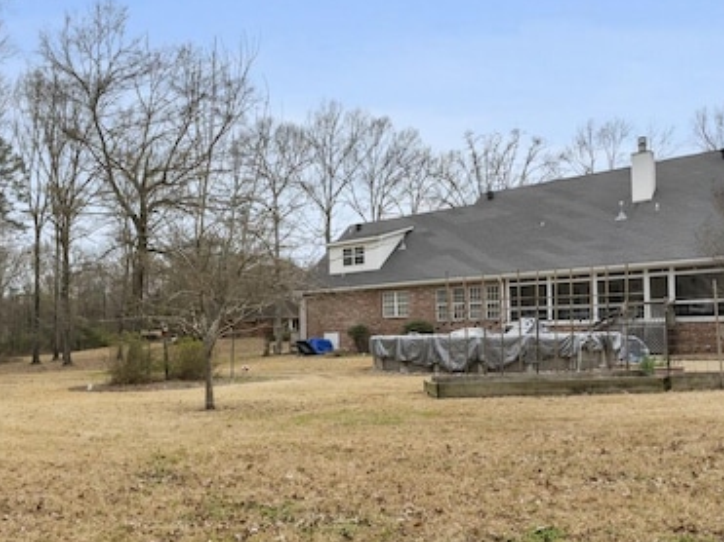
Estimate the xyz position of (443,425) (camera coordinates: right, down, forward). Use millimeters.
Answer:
(944, 1847, 8125)

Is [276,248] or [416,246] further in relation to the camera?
[416,246]

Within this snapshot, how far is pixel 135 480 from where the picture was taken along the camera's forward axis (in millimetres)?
5596

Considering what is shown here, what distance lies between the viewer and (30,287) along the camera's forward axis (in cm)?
3483

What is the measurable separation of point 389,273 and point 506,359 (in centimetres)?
1112

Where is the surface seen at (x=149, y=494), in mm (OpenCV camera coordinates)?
(-1702, 1789, 5160)

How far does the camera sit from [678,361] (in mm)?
16113

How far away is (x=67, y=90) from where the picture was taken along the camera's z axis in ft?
82.9

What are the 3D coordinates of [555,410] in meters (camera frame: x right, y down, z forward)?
(2.49, 1.85, 9.21)

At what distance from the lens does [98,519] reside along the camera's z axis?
14.9 feet

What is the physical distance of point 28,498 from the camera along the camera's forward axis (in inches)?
198

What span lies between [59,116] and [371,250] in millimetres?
13488

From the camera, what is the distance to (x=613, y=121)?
39523 millimetres

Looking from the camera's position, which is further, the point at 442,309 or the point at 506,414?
the point at 442,309

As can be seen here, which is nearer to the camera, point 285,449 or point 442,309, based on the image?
point 285,449

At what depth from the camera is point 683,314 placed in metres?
20.6

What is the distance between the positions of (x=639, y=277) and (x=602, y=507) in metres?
17.9

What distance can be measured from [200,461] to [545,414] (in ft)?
15.2

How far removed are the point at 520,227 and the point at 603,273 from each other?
4.72 metres

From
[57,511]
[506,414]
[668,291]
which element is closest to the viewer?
[57,511]

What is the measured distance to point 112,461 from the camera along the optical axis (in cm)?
634

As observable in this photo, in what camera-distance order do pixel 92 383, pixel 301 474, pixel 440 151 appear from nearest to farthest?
pixel 301 474, pixel 92 383, pixel 440 151

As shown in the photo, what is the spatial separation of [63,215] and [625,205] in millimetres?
21008
